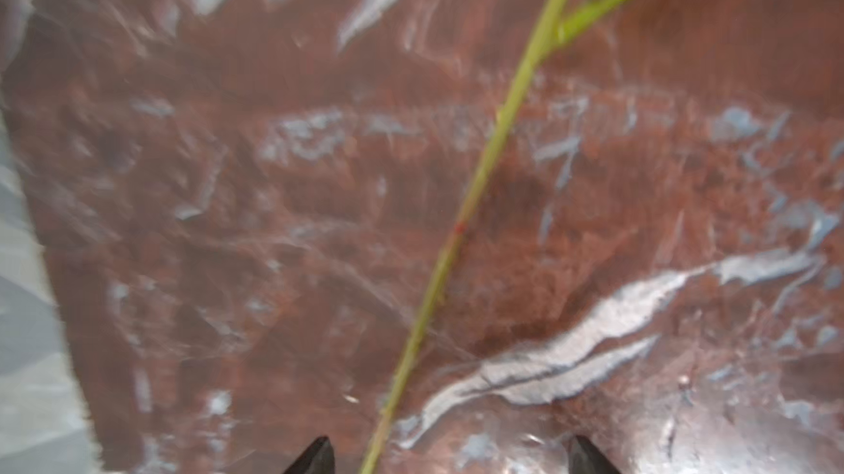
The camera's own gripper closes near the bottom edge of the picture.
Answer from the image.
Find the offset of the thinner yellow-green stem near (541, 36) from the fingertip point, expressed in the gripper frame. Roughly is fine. It's 2 centimeters to the right, 10 centimeters up and 4 centimeters forward.
